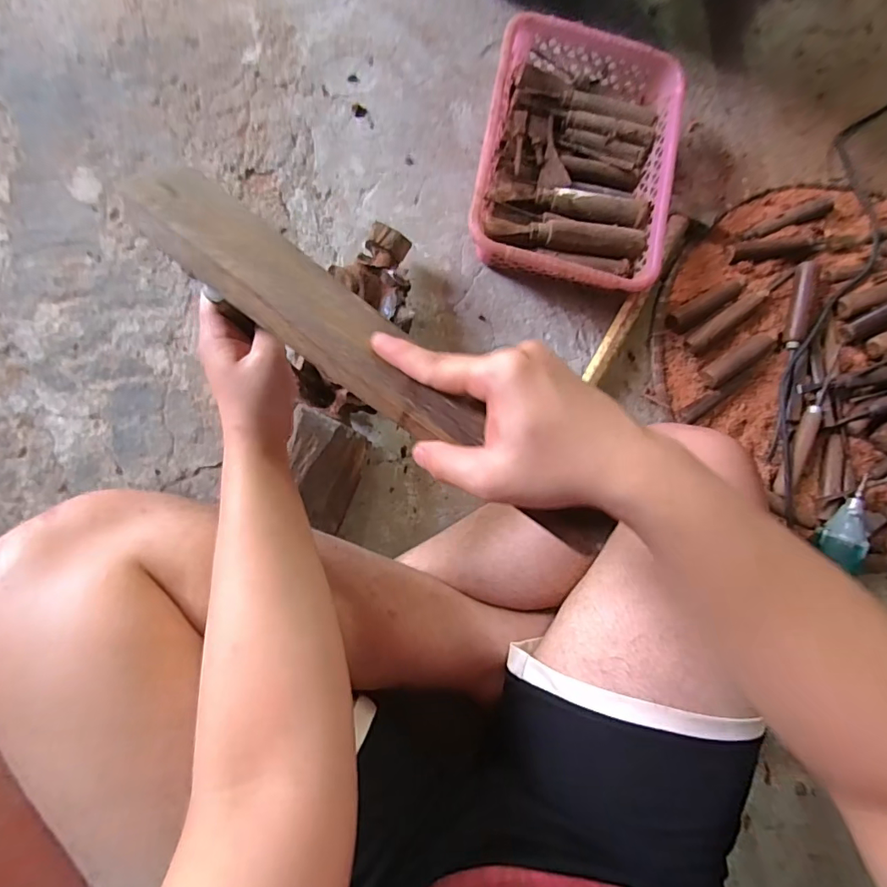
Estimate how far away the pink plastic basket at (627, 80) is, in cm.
59.1
